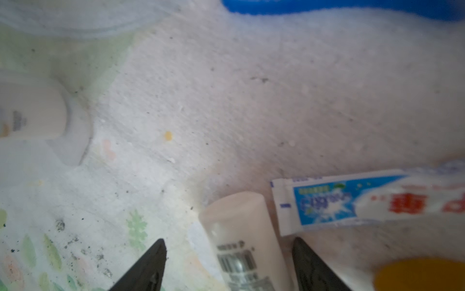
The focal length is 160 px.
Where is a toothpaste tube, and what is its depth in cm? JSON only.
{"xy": [372, 197], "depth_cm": 8.0}
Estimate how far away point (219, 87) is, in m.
0.099
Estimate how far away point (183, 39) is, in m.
0.100
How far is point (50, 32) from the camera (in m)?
0.132
